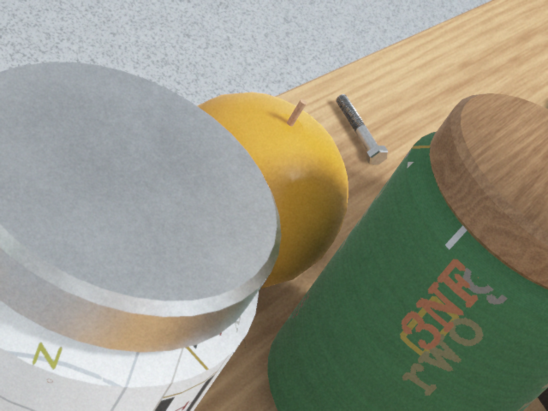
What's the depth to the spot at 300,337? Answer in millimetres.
316

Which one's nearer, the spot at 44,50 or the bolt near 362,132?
bolt near 362,132

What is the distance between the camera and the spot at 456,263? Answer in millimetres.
262

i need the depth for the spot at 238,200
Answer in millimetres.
210

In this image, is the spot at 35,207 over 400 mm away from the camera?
No

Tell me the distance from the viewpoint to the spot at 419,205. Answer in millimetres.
271

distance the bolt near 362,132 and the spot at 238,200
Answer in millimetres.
266

